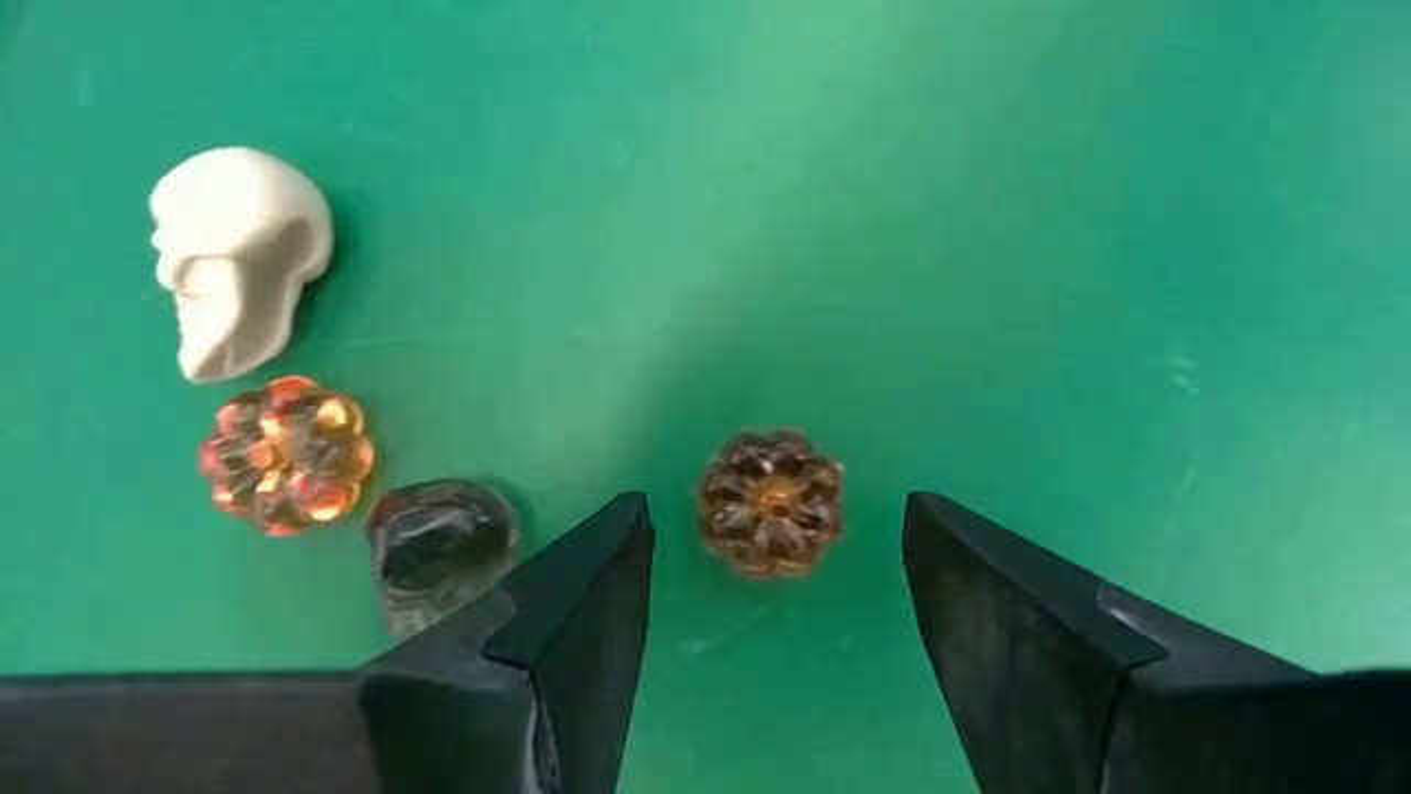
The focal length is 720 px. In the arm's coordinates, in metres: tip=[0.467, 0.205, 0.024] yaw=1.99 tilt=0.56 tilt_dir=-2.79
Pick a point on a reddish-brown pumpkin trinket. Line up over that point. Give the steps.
Reddish-brown pumpkin trinket: pixel (772, 501)
Where the gripper would land: (778, 528)
Offset right in the picture ≈ -0.001 m
Offset up in the picture ≈ 0.004 m
Picture right, in the arm's axes = (cos(yaw), sin(yaw)) = (cos(1.99), sin(1.99)) = (-0.407, 0.913)
Picture up, in the arm's axes = (-sin(yaw), cos(yaw)) = (-0.913, -0.407)
Move = offset right * picture right + offset up * picture up = -0.001 * (-0.407, 0.913) + 0.004 * (-0.913, -0.407) = (-0.003, -0.003) m
Goal = tip + move = (0.467, 0.205) + (-0.003, -0.003) = (0.464, 0.202) m
Distance to move = sqrt((-0.003)^2 + (-0.003)^2) = 0.004 m
Lined up before the move (within 0.02 m)? 0.004 < 0.02, so yes
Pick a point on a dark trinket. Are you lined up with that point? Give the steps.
Dark trinket: pixel (444, 541)
Where the gripper would land: (778, 528)
Offset right in the picture ≈ -0.049 m
Offset up in the picture ≈ -0.001 m
Picture right, in the arm's axes = (cos(yaw), sin(yaw)) = (cos(1.99), sin(1.99)) = (-0.407, 0.913)
Picture up, in the arm's axes = (-sin(yaw), cos(yaw)) = (-0.913, -0.407)
Move = offset right * picture right + offset up * picture up = -0.049 * (-0.407, 0.913) + (-0.001) * (-0.913, -0.407) = (0.021, -0.044) m
Goal = tip + move = (0.467, 0.205) + (0.021, -0.044) = (0.488, 0.161) m
Distance to move = sqrt(0.021^2 + (-0.044)^2) = 0.049 m
Lined up (within 0.02 m)? 0.049 >= 0.02, so no
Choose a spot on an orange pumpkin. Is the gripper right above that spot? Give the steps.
Orange pumpkin: pixel (289, 451)
Where the gripper would land: (778, 528)
Offset right in the picture ≈ -0.071 m
Offset up in the picture ≈ 0.011 m
Picture right, in the arm's axes = (cos(yaw), sin(yaw)) = (cos(1.99), sin(1.99)) = (-0.407, 0.913)
Picture up, in the arm's axes = (-sin(yaw), cos(yaw)) = (-0.913, -0.407)
Move = offset right * picture right + offset up * picture up = -0.071 * (-0.407, 0.913) + 0.011 * (-0.913, -0.407) = (0.019, -0.069) m
Goal = tip + move = (0.467, 0.205) + (0.019, -0.069) = (0.486, 0.136) m
Distance to move = sqrt(0.019^2 + (-0.069)^2) = 0.072 m
Lined up (within 0.02 m)? 0.072 >= 0.02, so no
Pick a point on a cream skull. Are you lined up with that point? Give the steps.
Cream skull: pixel (239, 254)
Where the gripper would land: (778, 528)
Offset right in the picture ≈ -0.074 m
Offset up in the picture ≈ 0.036 m
Picture right, in the arm's axes = (cos(yaw), sin(yaw)) = (cos(1.99), sin(1.99)) = (-0.407, 0.913)
Picture up, in the arm's axes = (-sin(yaw), cos(yaw)) = (-0.913, -0.407)
Move = offset right * picture right + offset up * picture up = -0.074 * (-0.407, 0.913) + 0.036 * (-0.913, -0.407) = (-0.003, -0.082) m
Goal = tip + move = (0.467, 0.205) + (-0.003, -0.082) = (0.464, 0.123) m
Distance to move = sqrt((-0.003)^2 + (-0.082)^2) = 0.082 m
Lined up (within 0.02 m)? 0.082 >= 0.02, so no
